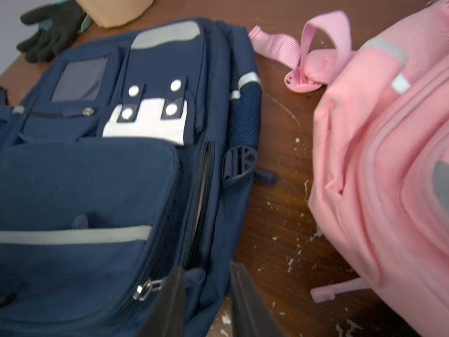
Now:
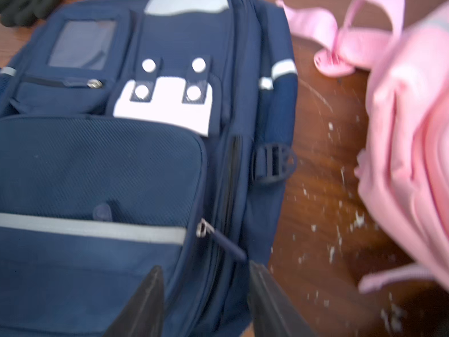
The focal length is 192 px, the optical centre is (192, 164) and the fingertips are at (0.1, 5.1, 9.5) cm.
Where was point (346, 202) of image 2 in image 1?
[307, 213]
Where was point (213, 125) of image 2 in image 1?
[187, 135]
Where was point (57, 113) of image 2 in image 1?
[53, 140]
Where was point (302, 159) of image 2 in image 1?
[268, 172]
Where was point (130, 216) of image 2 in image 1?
[105, 222]
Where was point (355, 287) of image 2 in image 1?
[311, 297]
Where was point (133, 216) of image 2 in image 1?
[108, 221]
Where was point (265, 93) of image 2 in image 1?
[235, 104]
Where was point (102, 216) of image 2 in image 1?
[80, 225]
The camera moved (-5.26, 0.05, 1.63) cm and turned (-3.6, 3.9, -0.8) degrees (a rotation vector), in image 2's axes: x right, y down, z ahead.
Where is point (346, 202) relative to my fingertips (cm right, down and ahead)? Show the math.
In image 1: (307, 213)
Lens distortion: small
Without the rotation = (307, 213) rotated by (3.6, -3.9, 0.8) degrees = (288, 200)
Shift in x = 288 − 346 = -58 px
Pixels from centre = 288 − 192 = 96 px
Depth = (focal length × move right − pixels from centre × move ahead) ÷ shift = (192 × (-5.26) − 96 × 1.63) ÷ (-58) = (-1009.92 − 156.48) ÷ (-58) = -1166.4 ÷ (-58) = 20.1 cm
Right of the camera ≈ 16.1 cm
Down from the camera ≈ 3.8 cm
Offset = (right, down, depth) − fingertips = (16.1, 3.8, 20.1) − (0.1, 5.1, 9.5) = (16.0, -1.3, 10.6) cm
Would closing now pinch that exact spot? no
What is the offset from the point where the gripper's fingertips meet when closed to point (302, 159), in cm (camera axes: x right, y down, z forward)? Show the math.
In image 1: (268, 172)
Lens distortion: small
Without the rotation = (268, 172) rotated by (3.6, -3.9, 0.8) degrees = (253, 161)
Shift in x = 253 − 302 = -49 px
Pixels from centre = 253 − 192 = 61 px
Depth = (focal length × move right − pixels from centre × move ahead) ÷ shift = (192 × (-5.26) − 61 × 1.63) ÷ (-49) = (-1009.92 − 99.43) ÷ (-49) = -1109.35 ÷ (-49) = 22.6 cm
Right of the camera = (x − centre x) × depth ÷ focal length = (302 − 192) × 22.6 ÷ 192 = 12.9 cm
Down from the camera = (y − centre y) × depth ÷ focal length = (159 − 164) × 22.6 ÷ 192 = -0.6 cm
Offset = (right, down, depth) − fingertips = (12.9, -0.6, 22.6) − (0.1, 5.1, 9.5) = (12.8, -5.7, 13.1) cm
Would closing now pinch that exact spot? no
